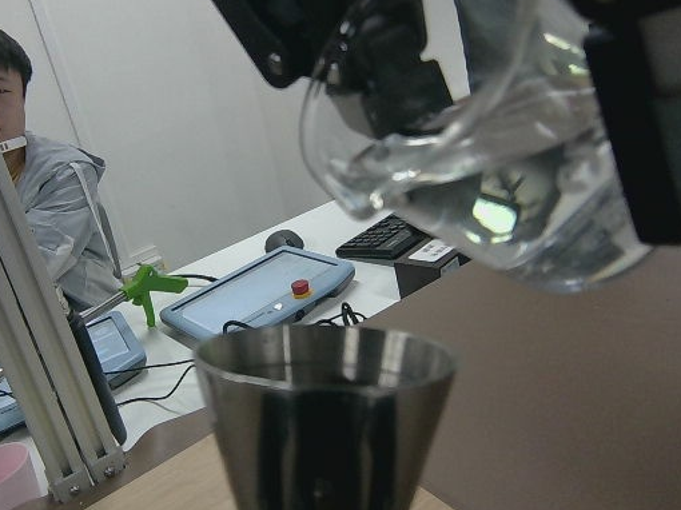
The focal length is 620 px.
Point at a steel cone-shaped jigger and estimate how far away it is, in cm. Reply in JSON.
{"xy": [327, 411], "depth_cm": 13.4}
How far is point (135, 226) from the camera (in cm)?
261.8
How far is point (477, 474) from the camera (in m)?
0.475
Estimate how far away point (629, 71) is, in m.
0.089
